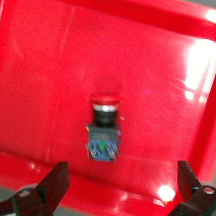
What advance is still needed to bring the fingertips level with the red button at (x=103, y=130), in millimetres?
47 mm
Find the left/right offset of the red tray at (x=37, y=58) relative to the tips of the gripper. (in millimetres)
Left: 117 mm
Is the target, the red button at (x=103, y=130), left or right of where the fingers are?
Left
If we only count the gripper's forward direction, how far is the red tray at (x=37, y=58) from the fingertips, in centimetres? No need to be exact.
9 cm
